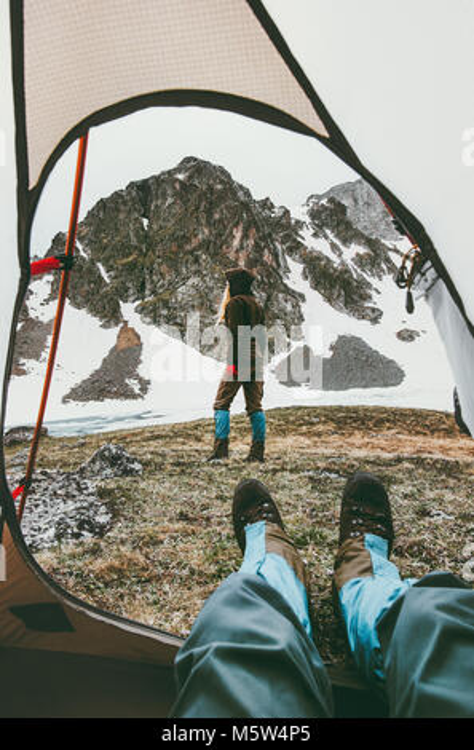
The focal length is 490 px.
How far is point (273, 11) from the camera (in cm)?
67.0
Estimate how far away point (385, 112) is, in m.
0.606
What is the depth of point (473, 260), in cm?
60.6
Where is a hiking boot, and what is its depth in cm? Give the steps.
Location: (366, 509)
Opposite edges: (359, 471), (388, 552)
Size in the image = sqrt((388 - 359)^2 + (552 - 471)^2) = 86 px
Actual size ≈ 16.0 cm
Distance = focal length * actual size / size in the image = 490 * 16.0 / 86 = 91.2 cm
